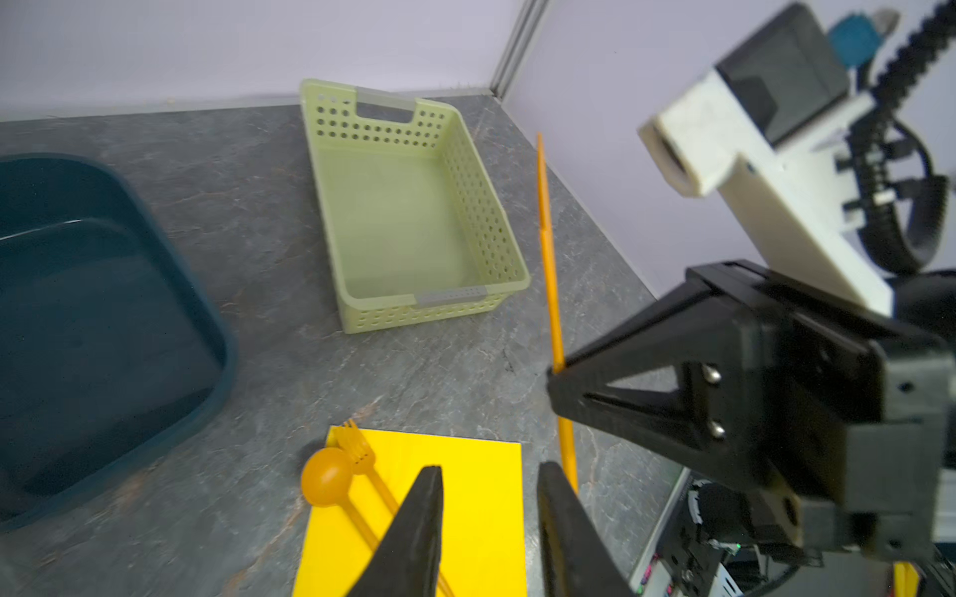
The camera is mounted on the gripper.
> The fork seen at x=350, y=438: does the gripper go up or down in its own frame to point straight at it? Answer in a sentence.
To aim directly at the fork seen at x=350, y=438, the end effector must shift, in its own frame, down.
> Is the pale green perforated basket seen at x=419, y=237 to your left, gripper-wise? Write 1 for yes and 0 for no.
1
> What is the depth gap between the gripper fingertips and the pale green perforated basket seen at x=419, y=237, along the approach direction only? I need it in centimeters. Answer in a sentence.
In the pointing direction, the distance still to close between the jaws and the pale green perforated basket seen at x=419, y=237 is 38.4 centimeters.
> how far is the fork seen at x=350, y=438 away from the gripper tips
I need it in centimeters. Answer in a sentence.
The Euclidean distance from the gripper fingertips to the fork seen at x=350, y=438 is 26.5 centimeters.
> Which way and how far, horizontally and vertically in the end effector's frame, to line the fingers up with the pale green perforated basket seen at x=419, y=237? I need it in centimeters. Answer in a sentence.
The sideways and vertical offset from the gripper's axis to the pale green perforated basket seen at x=419, y=237 is 8.2 centimeters to the left and 5.4 centimeters down.
